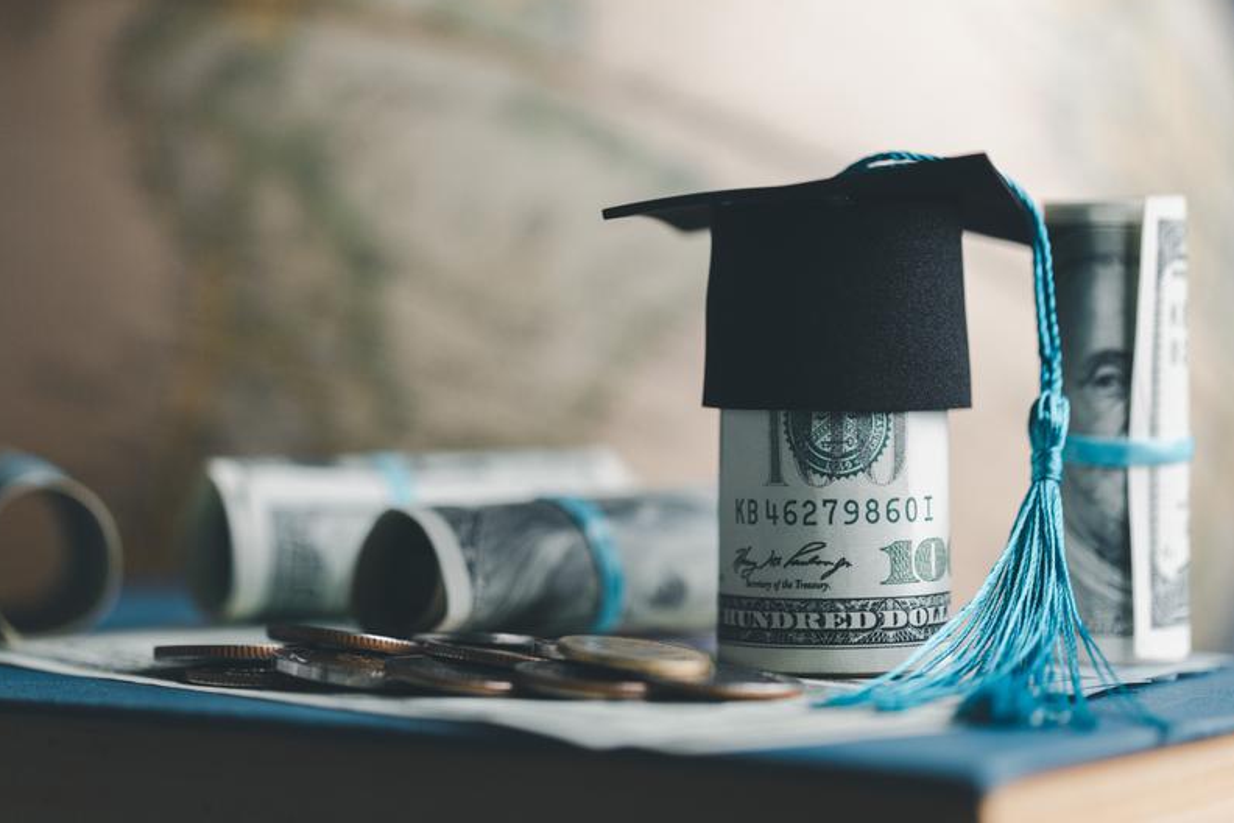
Q1. What's the end-to-end length of the graduation cap at pixel (x=902, y=349)?
A. 0.05m
B. 0.08m
A1. B

Q2. For my lab report, what is the width of the blue tassel?
A. 0.04m
B. 0.02m
A2. A

Q3. Let me know whether the graduation cap at pixel (x=902, y=349) exceeds 0.023m in width.
A. No
B. Yes
A3. B

Q4. How long is the currency roll in background at pixel (x=1131, y=409), measured along its longest visible side?
A. 0.04m
B. 0.07m
C. 0.02m
A4. B

Q5. Actual length of the coin at pixel (x=340, y=639), please.
A. 0.02m
B. 0.01m
A5. A

Q6. camera to the graduation cap at pixel (x=902, y=349) distance pls
A. 0.37m
B. 0.17m
C. 0.77m
D. 0.08m
A6. A

